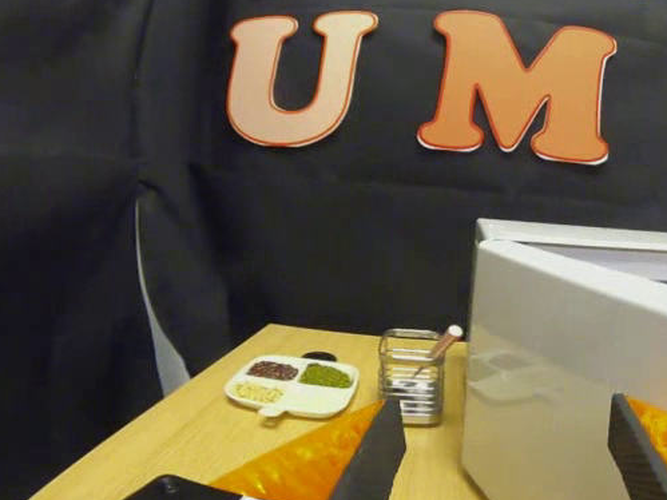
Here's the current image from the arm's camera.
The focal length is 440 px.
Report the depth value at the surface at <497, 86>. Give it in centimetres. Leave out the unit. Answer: 68.5
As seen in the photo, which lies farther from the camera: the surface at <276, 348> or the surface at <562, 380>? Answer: surface at <276, 348>
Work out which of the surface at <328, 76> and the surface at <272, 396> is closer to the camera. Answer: surface at <272, 396>
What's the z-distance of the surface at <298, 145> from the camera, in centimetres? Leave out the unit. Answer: 79.1
